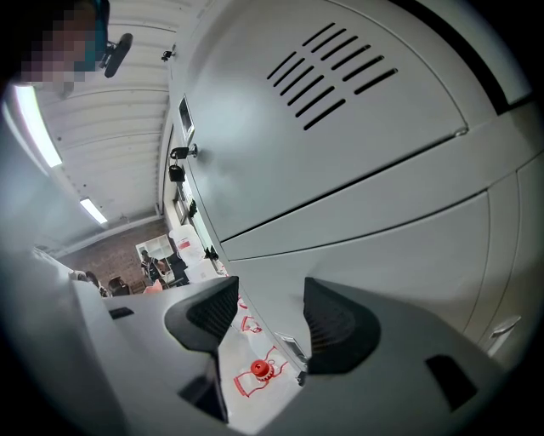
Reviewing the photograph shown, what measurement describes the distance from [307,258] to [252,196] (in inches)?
2.81

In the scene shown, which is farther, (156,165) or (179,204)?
(179,204)

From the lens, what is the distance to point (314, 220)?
84mm

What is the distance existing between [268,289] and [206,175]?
16.7 centimetres

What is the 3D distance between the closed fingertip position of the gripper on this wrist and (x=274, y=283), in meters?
0.03

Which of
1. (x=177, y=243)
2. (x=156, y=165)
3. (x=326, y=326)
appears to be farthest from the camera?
(x=156, y=165)

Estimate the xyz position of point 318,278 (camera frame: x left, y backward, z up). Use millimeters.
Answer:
(-40, -101, -55)

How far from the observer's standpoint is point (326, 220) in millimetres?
79

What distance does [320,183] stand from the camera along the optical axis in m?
0.07

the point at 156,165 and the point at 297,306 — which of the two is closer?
the point at 297,306

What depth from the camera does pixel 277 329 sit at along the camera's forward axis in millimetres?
166

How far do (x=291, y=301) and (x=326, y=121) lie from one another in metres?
0.16

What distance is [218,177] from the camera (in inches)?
5.59

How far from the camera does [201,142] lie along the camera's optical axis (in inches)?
5.82

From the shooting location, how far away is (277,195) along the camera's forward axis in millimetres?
97

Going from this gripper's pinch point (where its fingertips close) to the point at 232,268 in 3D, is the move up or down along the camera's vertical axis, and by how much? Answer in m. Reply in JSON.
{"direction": "down", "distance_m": 0.029}

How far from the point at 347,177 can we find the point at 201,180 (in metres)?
0.18

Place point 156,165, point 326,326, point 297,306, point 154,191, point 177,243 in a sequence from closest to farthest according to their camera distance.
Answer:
point 326,326, point 297,306, point 177,243, point 156,165, point 154,191

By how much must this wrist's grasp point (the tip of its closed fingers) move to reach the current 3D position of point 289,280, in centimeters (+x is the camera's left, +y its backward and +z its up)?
(-2.4, -1.0, -1.0)

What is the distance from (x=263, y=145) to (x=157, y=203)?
491.1cm

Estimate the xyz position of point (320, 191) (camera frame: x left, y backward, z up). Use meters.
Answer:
(-0.030, -0.077, 0.015)

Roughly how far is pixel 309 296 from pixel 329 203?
67mm

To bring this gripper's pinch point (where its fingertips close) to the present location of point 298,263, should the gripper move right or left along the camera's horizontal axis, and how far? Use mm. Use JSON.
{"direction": "right", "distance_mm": 30}

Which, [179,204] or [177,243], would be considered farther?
[179,204]

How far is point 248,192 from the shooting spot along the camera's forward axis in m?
0.12

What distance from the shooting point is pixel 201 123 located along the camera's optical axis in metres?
0.14

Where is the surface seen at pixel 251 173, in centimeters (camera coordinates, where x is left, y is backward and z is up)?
(1.8, -10.7, 3.7)
